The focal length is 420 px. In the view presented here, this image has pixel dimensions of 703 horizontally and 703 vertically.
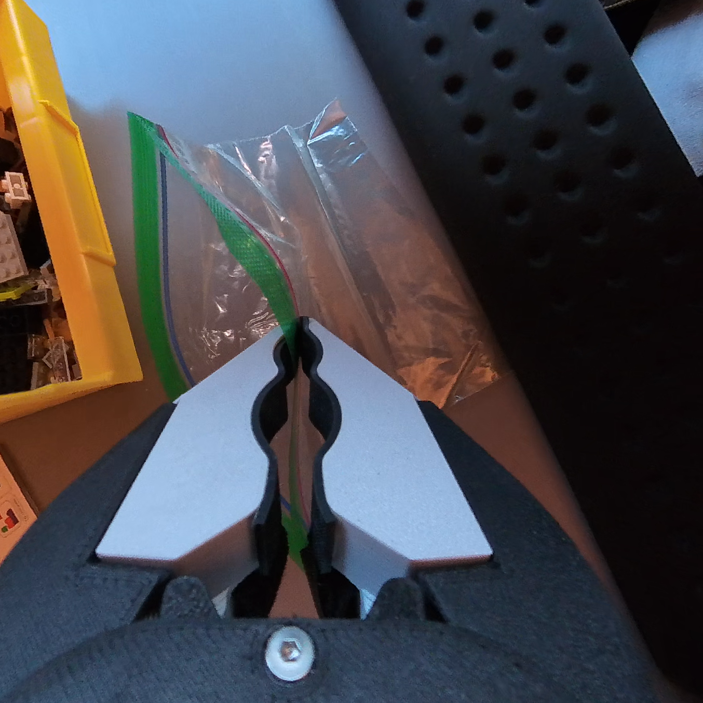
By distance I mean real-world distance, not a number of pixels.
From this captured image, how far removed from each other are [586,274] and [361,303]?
0.10 m

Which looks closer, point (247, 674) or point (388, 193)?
point (247, 674)

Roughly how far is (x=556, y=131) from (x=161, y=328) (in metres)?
0.21

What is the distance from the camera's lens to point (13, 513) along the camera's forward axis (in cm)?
22.0

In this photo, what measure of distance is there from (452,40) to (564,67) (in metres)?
0.05

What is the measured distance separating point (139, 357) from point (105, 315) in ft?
0.15

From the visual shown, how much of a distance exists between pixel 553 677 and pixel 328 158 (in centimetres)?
22.9

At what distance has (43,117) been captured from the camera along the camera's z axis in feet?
0.59

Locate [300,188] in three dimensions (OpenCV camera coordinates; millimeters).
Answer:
(-30, -88, 227)

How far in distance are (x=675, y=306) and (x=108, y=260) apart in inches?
10.07

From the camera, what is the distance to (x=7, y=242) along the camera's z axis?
0.660 feet

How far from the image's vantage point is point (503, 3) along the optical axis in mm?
207

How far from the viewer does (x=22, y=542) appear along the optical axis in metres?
0.06

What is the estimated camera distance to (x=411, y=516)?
0.234ft

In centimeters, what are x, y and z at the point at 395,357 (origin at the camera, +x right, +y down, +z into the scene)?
(2.0, 0.4, 22.0)

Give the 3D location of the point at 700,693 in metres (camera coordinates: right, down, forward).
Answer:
(0.143, 0.143, 0.190)

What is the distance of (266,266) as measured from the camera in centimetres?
14.4

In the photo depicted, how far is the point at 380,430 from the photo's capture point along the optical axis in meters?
0.09

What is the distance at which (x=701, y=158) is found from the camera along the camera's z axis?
0.22 m
